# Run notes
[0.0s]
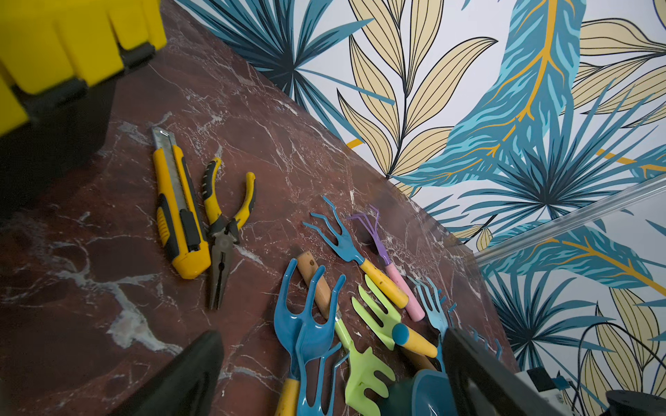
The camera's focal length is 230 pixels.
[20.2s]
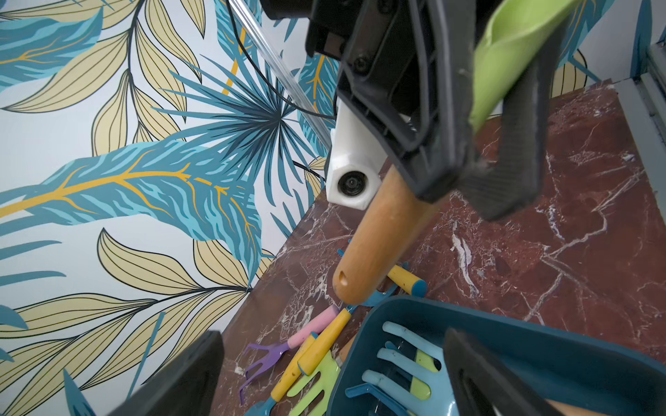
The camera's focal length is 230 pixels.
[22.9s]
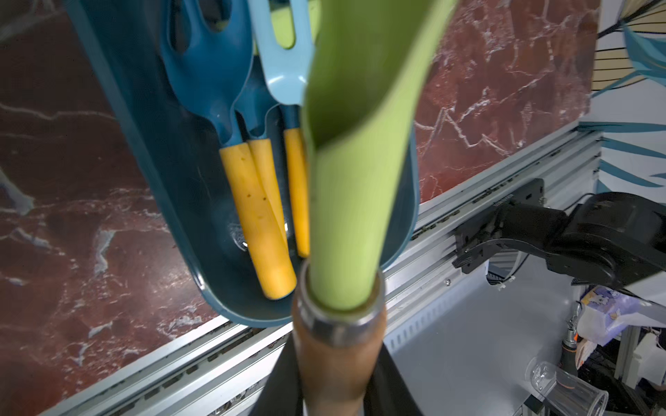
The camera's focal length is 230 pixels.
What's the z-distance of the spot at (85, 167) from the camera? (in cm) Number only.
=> 14.8
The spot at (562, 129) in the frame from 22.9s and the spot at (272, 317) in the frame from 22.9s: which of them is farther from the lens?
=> spot at (562, 129) in the frame from 22.9s
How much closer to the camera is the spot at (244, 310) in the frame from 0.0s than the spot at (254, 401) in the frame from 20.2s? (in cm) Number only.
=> 15.1
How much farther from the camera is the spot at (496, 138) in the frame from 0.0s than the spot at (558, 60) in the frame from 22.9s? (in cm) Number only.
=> 22.0
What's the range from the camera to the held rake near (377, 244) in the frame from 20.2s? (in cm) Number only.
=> 9.6
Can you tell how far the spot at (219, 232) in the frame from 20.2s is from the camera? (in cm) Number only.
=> 62.0
